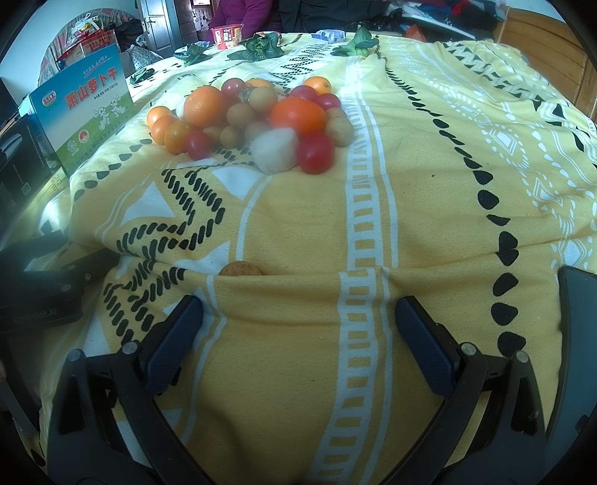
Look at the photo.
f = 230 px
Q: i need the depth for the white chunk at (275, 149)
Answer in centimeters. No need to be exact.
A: 15
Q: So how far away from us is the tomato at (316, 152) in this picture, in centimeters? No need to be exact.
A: 14
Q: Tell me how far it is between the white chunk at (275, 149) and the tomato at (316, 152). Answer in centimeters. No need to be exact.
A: 3
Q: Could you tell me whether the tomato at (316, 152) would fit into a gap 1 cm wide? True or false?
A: false
